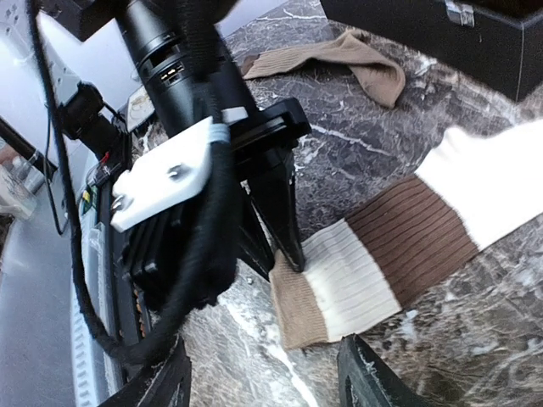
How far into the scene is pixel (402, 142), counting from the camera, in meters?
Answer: 0.214m or so.
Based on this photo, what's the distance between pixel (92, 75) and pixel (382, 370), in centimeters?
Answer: The distance is about 74.7cm.
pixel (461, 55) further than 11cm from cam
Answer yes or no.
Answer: yes
